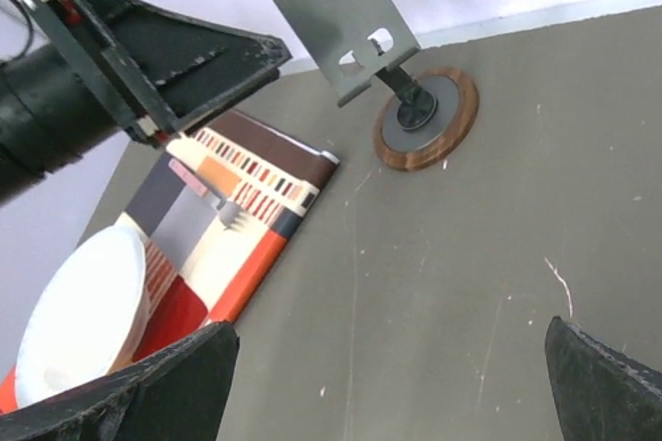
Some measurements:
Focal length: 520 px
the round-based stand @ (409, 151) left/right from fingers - Right 8 millimetres.
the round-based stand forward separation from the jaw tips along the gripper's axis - 246 millimetres.
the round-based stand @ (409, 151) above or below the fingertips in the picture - Above.
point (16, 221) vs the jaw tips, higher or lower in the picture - Higher.
